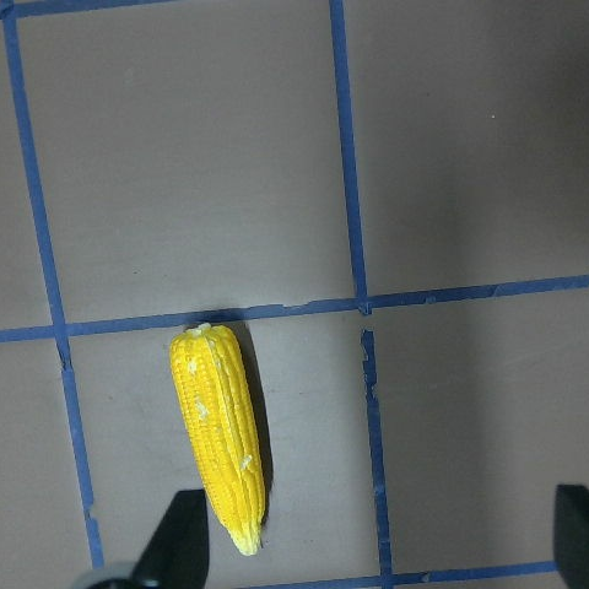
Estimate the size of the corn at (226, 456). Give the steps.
Real span ≈ 18.6 cm
Endpoints: (198, 327), (248, 555)
Apparent span = √((248 - 198)² + (555 - 327)²) = 233 px
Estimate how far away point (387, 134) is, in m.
0.427
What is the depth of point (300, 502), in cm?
47.3
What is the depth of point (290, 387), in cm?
45.7
